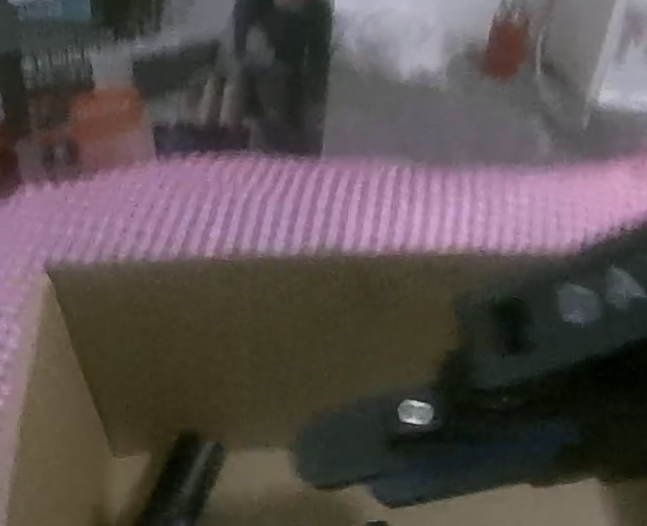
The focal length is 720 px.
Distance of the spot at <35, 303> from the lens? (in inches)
8.2

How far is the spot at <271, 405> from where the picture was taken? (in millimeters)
278

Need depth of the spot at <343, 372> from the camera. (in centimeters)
26.9

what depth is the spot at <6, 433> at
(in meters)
0.171

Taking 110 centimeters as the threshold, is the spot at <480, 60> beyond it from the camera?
Yes.

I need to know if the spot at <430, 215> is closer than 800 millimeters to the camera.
Yes.

